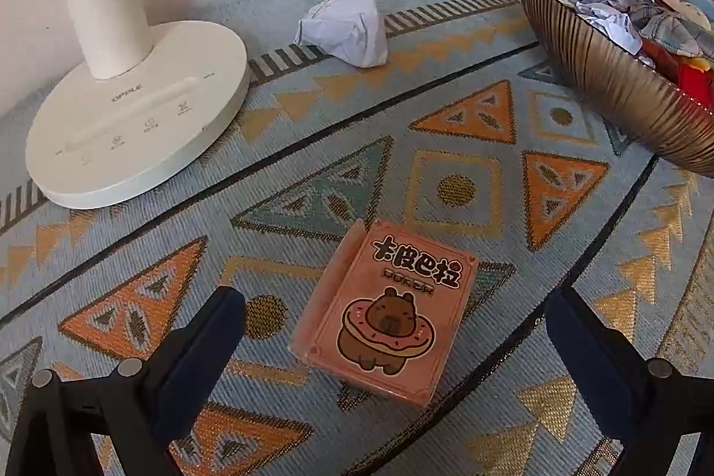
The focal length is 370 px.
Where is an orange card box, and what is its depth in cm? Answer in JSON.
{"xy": [385, 334], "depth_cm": 10.4}
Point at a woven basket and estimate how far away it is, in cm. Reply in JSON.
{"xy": [647, 105], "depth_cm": 14.8}
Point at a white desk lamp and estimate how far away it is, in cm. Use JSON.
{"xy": [151, 94], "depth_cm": 16.6}
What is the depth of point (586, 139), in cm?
20.1
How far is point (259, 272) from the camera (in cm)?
13.2
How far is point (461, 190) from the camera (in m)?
0.167
